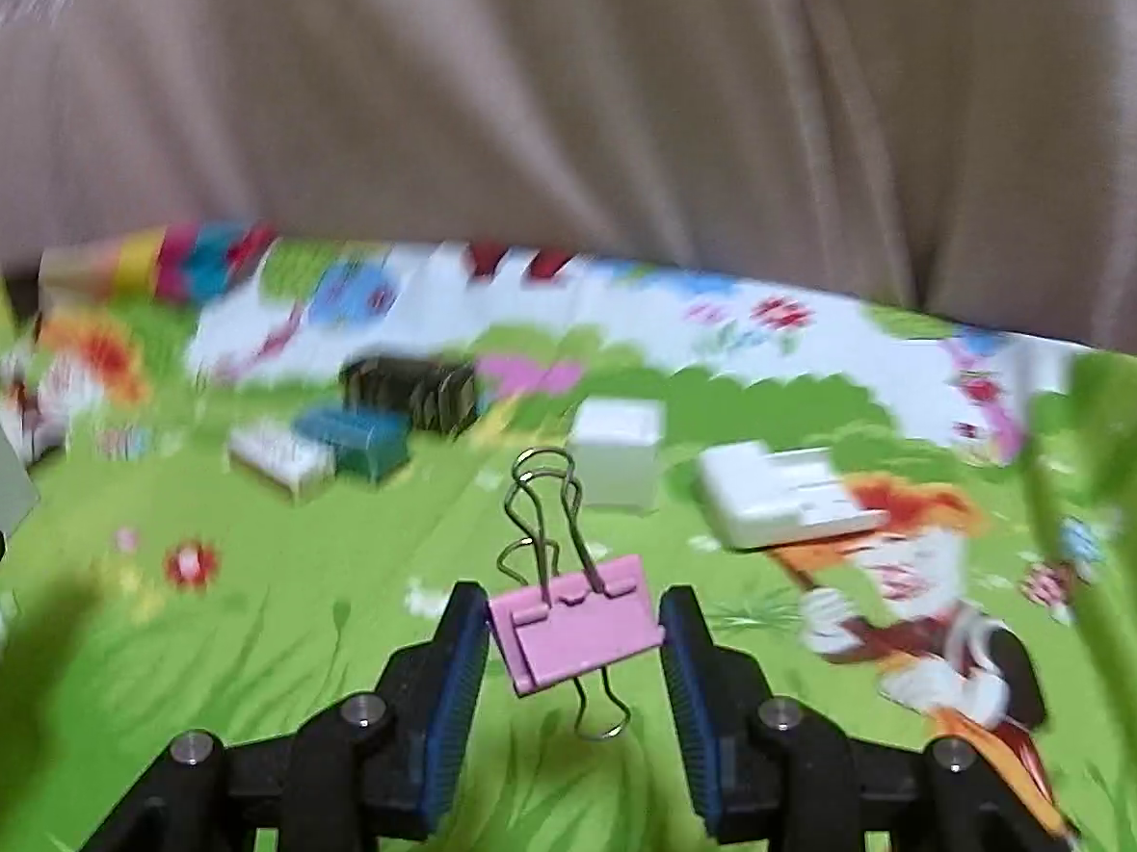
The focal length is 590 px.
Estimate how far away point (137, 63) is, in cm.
40.6
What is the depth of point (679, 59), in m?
0.361
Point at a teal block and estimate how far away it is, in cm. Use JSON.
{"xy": [355, 441], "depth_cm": 30.0}
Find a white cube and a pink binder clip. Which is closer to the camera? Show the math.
White cube: pixel (616, 451), depth ≈ 27.4 cm
Pink binder clip: pixel (573, 628), depth ≈ 11.0 cm
Comparison: 11.0 < 27.4
Answer: pink binder clip
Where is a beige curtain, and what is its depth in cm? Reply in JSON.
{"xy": [663, 85], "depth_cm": 38.0}
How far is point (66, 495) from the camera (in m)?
0.285
